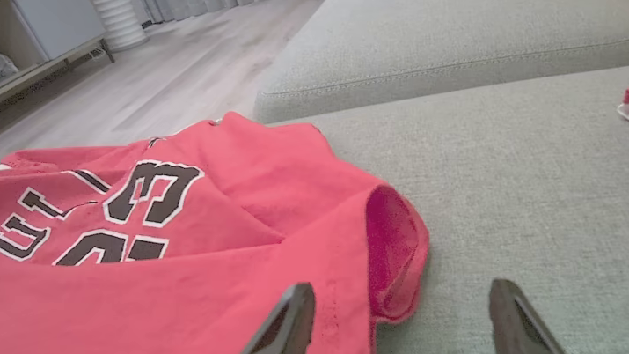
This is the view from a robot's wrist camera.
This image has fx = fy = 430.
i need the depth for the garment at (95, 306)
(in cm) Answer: 20.3 cm.
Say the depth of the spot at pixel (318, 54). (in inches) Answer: 25.6 in.
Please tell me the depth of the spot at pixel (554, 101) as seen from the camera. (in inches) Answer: 11.6 in.
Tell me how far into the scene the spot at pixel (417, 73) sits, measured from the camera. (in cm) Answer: 56.9 cm.
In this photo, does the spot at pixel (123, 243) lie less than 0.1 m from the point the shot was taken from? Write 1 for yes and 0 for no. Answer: 0
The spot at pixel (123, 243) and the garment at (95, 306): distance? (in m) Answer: 0.048 m.
